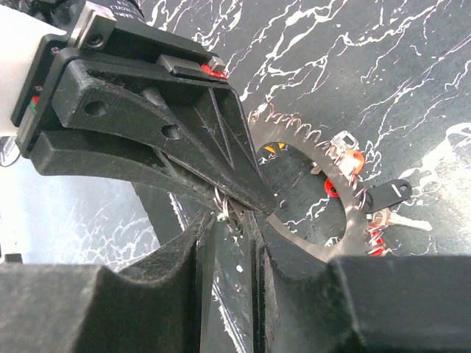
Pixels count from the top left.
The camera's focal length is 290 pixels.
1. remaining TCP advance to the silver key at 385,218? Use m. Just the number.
0.051
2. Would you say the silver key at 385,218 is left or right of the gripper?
right
